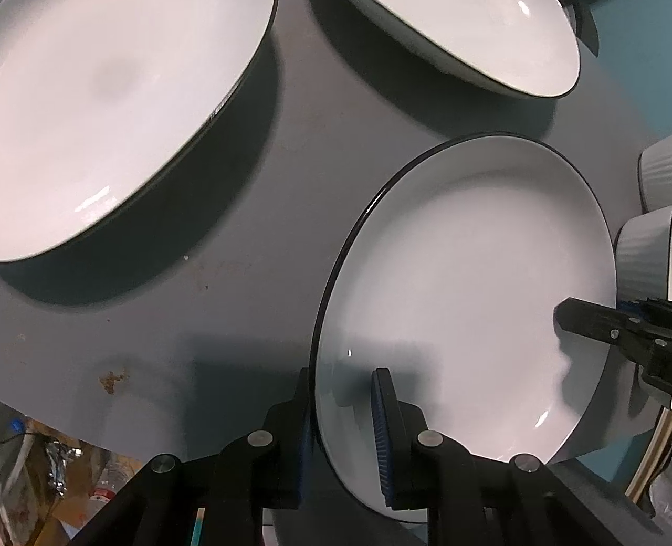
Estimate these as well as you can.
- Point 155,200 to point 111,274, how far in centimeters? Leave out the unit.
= 3.5
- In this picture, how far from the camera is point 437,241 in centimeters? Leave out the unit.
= 11.6
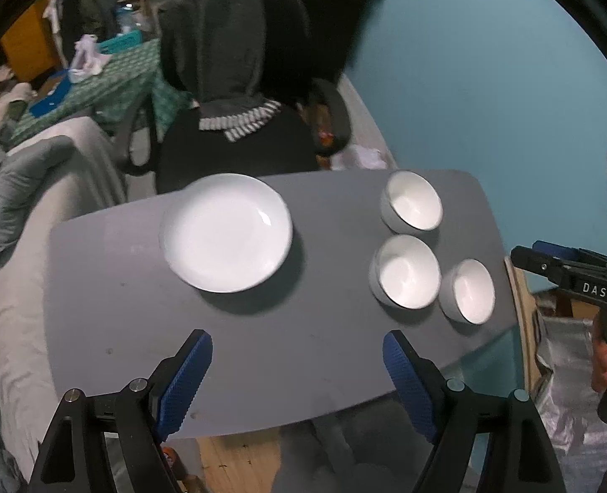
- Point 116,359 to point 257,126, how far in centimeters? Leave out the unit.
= 66.2
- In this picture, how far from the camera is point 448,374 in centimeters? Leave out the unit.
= 62.4
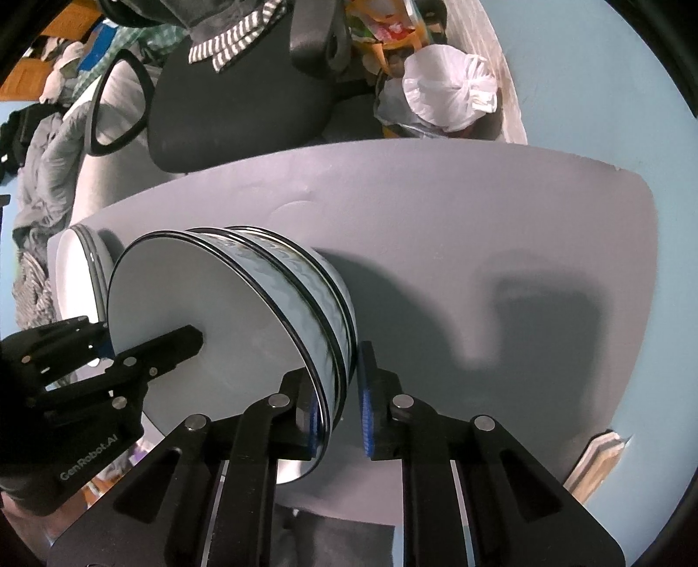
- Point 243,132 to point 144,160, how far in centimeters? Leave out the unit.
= 68.1
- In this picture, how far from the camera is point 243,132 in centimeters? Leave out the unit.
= 37.3
